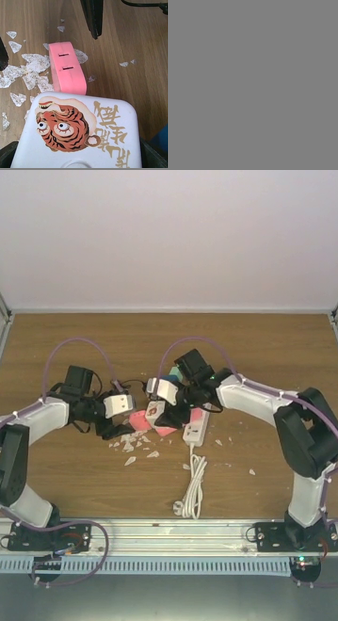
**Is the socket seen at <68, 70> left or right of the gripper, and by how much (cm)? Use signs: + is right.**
-0.8

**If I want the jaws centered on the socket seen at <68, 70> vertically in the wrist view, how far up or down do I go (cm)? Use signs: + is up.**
3.9

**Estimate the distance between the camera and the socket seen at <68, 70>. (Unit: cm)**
10.5

